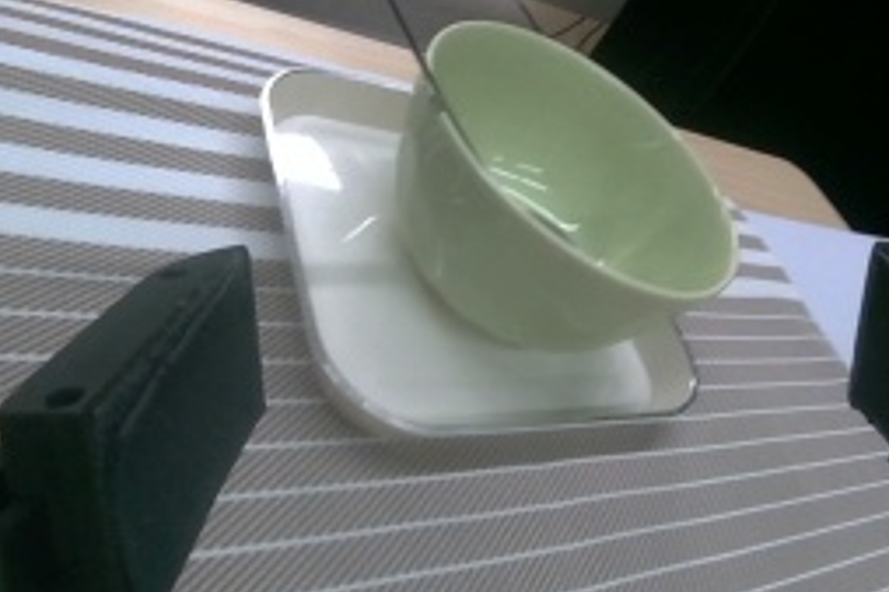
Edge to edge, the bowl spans 0.095 m.
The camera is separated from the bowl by 0.212 m.
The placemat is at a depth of 0.212 m.
